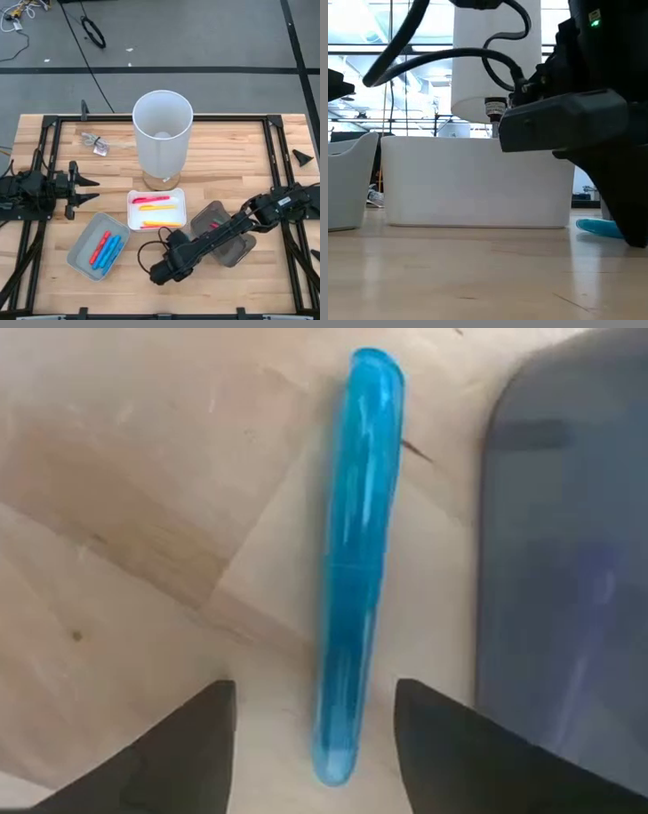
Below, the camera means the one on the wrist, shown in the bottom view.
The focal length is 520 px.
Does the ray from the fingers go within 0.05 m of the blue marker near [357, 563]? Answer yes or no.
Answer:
Yes
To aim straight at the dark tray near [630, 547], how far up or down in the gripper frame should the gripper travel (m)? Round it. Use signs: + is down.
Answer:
-0.03
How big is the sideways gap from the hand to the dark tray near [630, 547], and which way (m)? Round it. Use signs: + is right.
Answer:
0.07
